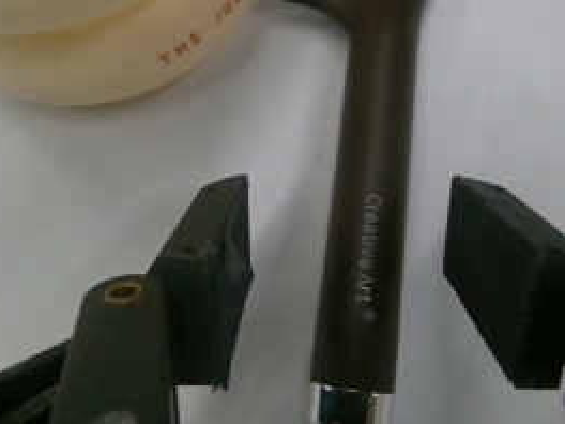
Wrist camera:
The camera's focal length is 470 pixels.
1. Locate a chrome end cap and estimate the distance from the camera (cm).
x=345, y=412, 9.8 centimeters
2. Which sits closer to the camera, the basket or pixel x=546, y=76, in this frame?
No basket in this image.
